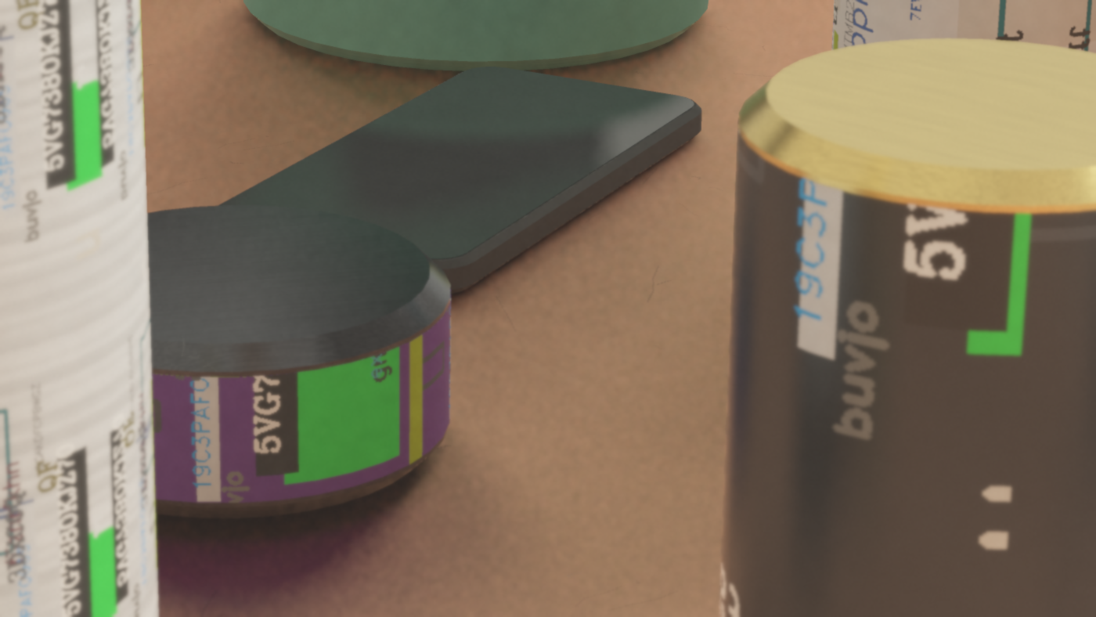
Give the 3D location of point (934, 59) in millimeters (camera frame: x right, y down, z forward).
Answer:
(60, -39, 516)

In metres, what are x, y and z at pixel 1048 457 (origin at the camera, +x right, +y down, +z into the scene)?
(0.073, 0.022, 0.478)

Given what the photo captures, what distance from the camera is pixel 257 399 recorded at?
602 mm

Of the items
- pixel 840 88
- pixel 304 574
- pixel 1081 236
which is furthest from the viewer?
pixel 304 574

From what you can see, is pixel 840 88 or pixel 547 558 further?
pixel 547 558

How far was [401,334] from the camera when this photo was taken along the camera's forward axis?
61.6cm

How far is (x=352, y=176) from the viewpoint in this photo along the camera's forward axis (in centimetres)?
77.5

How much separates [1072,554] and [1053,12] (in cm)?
25.8

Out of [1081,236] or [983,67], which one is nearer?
[1081,236]

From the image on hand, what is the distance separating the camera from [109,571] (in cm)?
45.1

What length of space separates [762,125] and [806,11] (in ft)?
1.513

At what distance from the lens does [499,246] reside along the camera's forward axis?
73.7 cm

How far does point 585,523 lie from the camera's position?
2.017ft

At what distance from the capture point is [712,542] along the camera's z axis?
60.8 cm

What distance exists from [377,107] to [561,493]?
0.808ft

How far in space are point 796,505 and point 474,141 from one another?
32.1 centimetres

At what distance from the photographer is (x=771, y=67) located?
892mm
